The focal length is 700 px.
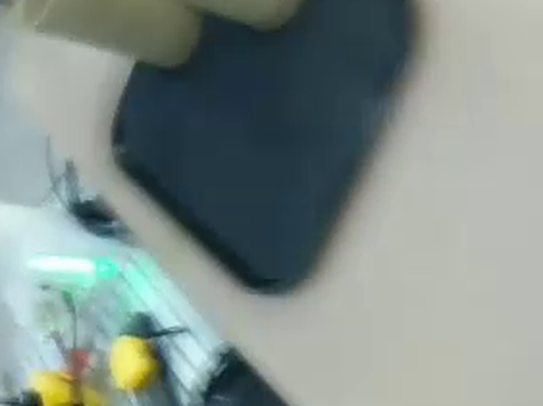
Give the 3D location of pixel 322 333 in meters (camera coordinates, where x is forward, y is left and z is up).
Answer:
(0.478, -0.035, -0.091)

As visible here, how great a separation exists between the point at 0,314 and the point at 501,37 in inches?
120.54

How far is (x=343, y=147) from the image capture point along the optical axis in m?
0.49

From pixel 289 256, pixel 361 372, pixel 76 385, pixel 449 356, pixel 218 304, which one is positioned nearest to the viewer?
pixel 449 356

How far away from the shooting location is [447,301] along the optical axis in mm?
410

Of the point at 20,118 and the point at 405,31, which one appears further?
the point at 20,118

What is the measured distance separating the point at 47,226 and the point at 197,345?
306 millimetres

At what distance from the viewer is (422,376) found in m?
0.41

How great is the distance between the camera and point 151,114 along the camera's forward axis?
0.69 metres

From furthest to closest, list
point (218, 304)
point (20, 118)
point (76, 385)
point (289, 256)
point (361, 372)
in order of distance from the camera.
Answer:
point (20, 118), point (76, 385), point (218, 304), point (289, 256), point (361, 372)

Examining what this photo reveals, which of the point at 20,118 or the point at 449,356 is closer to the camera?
the point at 449,356

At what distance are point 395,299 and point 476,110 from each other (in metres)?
0.13

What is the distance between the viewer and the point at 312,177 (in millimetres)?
511

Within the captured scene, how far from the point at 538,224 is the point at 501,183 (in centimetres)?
3.6

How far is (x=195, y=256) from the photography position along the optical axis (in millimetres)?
597

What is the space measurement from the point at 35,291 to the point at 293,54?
1.929 ft

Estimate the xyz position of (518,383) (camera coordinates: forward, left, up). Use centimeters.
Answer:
(36.4, -13.9, -10.0)

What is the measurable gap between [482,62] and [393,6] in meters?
0.09

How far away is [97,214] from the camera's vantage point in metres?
0.98

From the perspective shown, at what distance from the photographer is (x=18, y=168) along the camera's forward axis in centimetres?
315.3

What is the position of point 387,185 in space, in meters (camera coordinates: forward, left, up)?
(0.461, -0.077, 0.012)

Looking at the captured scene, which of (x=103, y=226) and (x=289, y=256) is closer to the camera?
(x=289, y=256)

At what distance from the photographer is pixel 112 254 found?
37.89 inches
